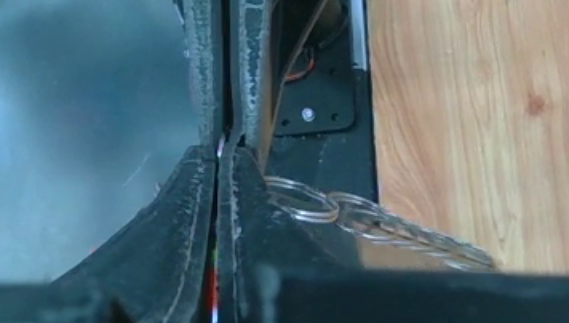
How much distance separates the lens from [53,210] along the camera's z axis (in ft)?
1.958

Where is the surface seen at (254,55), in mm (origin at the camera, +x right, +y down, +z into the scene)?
(-6, -23, 146)

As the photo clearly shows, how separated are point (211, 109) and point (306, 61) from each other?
418 mm

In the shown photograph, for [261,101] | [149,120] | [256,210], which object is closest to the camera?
[256,210]

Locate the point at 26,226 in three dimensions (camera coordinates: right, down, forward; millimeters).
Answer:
(-230, 58, 600)

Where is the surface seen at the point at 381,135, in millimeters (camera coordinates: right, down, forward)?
(72, -21, 533)

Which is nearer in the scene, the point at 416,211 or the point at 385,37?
the point at 416,211

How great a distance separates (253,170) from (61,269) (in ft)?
1.616

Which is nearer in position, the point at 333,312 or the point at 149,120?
the point at 333,312

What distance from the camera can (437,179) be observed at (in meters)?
0.511

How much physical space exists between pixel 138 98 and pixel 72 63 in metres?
0.090

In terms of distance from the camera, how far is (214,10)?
14.5 centimetres

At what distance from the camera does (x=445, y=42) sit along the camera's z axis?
542 mm

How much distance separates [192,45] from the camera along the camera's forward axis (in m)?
0.147

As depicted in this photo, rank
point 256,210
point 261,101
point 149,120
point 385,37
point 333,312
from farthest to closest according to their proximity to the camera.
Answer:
point 149,120 → point 385,37 → point 261,101 → point 256,210 → point 333,312

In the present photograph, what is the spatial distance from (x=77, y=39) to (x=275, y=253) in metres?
0.611

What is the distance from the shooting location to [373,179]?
20.63 inches

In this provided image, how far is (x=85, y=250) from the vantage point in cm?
57.4

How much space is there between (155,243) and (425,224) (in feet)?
1.407

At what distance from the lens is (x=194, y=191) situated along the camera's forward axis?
4.54 inches

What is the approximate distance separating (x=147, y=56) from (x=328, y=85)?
0.584ft

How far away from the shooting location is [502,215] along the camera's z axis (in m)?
0.491
